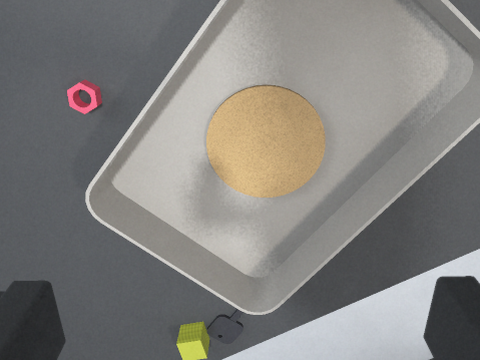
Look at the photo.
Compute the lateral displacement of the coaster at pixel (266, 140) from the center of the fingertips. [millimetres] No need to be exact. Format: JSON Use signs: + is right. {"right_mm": 16}
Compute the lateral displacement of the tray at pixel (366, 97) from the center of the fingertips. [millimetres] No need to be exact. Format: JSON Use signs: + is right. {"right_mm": 85}
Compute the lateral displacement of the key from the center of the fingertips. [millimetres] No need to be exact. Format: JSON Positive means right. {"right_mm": -17}
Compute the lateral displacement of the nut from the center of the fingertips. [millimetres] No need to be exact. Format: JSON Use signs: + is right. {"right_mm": -116}
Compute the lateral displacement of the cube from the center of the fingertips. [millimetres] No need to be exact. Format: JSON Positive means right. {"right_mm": -44}
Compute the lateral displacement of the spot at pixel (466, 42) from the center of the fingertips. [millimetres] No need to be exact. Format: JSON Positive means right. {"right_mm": 140}
